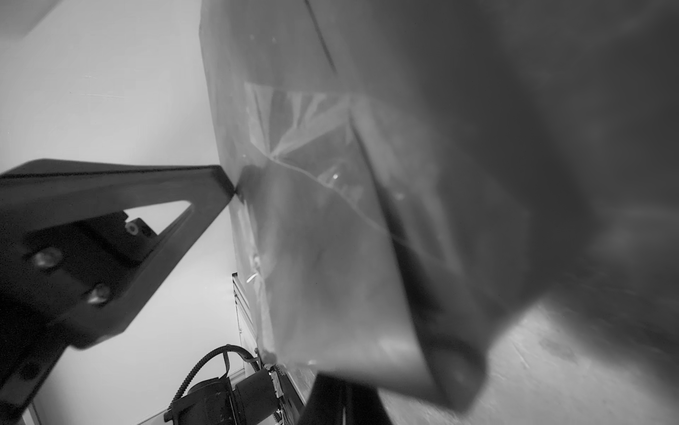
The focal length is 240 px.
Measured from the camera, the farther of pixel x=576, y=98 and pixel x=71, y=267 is pixel x=71, y=267.
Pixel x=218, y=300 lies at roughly 62.0 cm from the camera.
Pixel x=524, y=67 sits 8.4 cm from the camera.
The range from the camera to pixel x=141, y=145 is 47.4 cm.
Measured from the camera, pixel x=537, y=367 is 9.5 cm away.
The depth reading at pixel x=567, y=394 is 8.9 cm.
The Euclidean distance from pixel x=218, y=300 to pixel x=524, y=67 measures 71.8 cm.
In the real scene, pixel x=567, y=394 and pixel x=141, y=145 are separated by 64.5 cm, point to point.
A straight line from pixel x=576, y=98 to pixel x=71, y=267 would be 19.3 cm long.
